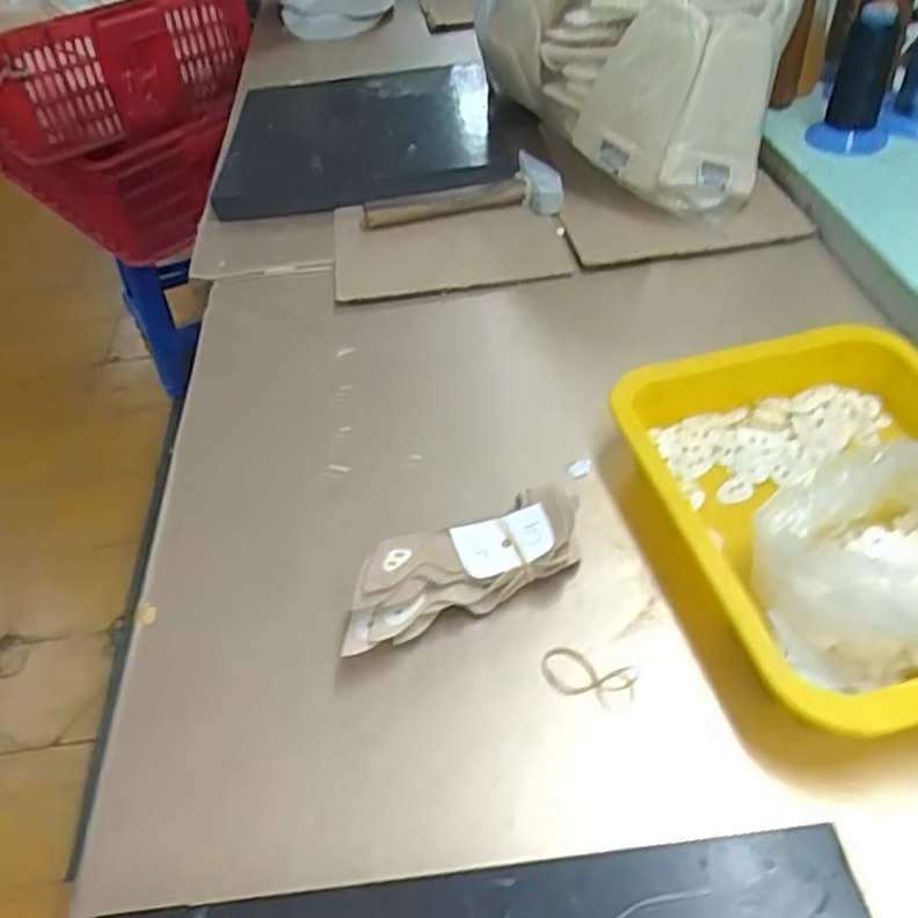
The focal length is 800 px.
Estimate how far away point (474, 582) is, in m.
0.415
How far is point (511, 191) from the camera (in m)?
0.757
